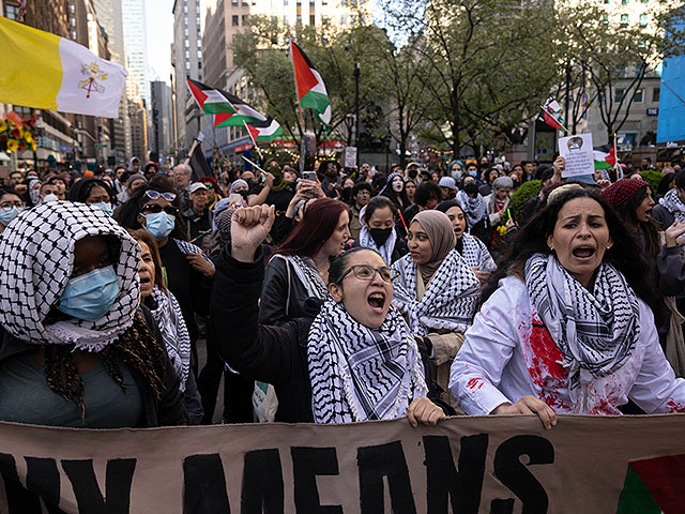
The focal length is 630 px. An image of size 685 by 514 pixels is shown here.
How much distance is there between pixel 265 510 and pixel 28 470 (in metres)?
0.87

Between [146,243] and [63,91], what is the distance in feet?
7.69

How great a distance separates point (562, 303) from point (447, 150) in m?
50.0

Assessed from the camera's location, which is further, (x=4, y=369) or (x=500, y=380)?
(x=500, y=380)

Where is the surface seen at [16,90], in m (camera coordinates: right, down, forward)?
(-2.41, -1.23, 4.64)

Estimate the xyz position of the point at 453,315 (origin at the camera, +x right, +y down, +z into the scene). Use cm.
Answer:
(80, 42, 451)

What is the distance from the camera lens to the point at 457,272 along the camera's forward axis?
4.58 meters

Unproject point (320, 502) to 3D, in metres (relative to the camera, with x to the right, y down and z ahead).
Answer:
(-0.08, 0.95, 2.42)

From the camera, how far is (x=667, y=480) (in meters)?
2.60

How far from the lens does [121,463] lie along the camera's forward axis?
2.33 meters

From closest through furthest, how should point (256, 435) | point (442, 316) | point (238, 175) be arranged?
1. point (256, 435)
2. point (442, 316)
3. point (238, 175)

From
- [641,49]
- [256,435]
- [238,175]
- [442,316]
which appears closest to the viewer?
[256,435]

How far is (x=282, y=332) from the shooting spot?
2746 millimetres

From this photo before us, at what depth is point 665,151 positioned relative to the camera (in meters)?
34.3

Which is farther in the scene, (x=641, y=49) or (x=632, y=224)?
(x=641, y=49)

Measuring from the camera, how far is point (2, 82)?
4.53m

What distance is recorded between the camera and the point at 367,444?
8.22ft

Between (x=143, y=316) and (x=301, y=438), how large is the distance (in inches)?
32.4

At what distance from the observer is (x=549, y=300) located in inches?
105

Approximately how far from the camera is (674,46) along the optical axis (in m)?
26.2

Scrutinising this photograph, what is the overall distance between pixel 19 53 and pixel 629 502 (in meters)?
4.89

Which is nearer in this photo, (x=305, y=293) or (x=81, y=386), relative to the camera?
(x=81, y=386)

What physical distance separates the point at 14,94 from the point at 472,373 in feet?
12.8
